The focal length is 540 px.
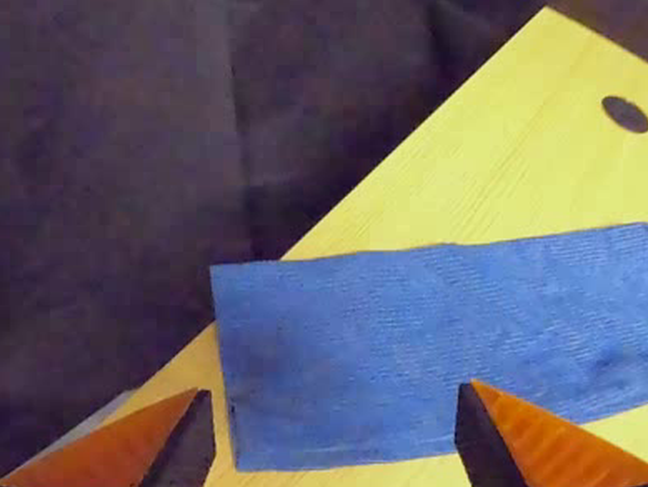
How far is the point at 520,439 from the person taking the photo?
0.110 metres

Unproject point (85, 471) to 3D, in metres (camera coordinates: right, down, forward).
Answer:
(-0.050, 0.056, 0.096)

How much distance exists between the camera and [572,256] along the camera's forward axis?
36.5 cm

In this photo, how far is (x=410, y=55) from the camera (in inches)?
26.21

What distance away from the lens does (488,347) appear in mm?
324

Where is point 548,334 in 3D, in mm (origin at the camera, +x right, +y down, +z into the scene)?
(151, 71, 333)

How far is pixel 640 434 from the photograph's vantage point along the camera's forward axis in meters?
0.290

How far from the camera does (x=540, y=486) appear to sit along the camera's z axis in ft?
0.293

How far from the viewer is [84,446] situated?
10.7 centimetres

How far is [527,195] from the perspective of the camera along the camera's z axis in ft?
1.327

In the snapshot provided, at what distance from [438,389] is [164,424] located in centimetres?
21.8

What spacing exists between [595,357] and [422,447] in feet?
0.460

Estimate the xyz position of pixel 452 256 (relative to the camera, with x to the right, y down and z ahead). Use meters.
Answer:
(0.087, 0.010, 0.356)

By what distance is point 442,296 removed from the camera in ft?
1.118
